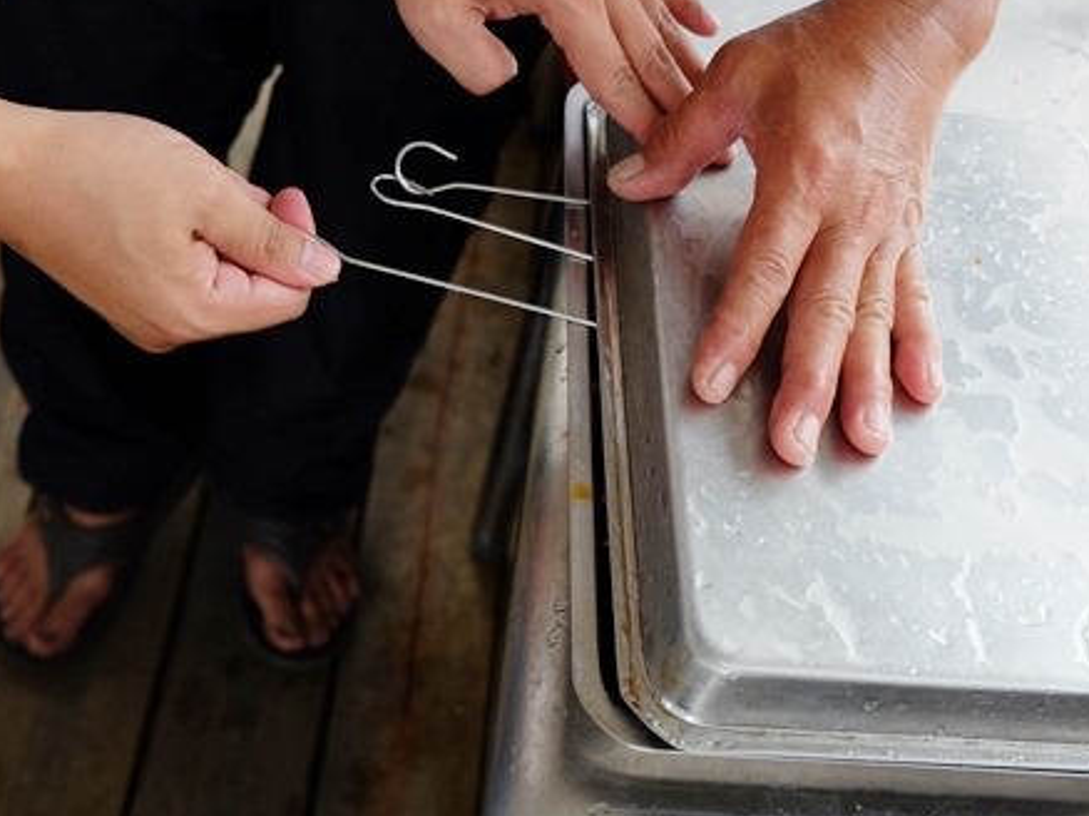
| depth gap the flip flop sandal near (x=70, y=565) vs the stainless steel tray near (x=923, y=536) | 693 millimeters. |
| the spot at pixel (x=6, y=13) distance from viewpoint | 1308 millimeters. |
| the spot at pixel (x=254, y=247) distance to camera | 1090 millimeters. |
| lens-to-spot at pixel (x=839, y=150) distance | 1089 millimeters. |
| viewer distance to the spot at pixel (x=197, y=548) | 1813 millimeters. |
